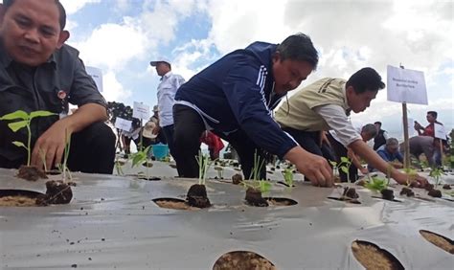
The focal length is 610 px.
In three-dimensional space, how far apart are the sign post at (406,95) and the dark trousers at (192,144) in feet?
7.7 ft.
distance camera the dark trousers at (192,144)
(in feet)
10.9 ft.
how wide would u say the sign post at (406,95) is
(in feet)
1.0 ft.
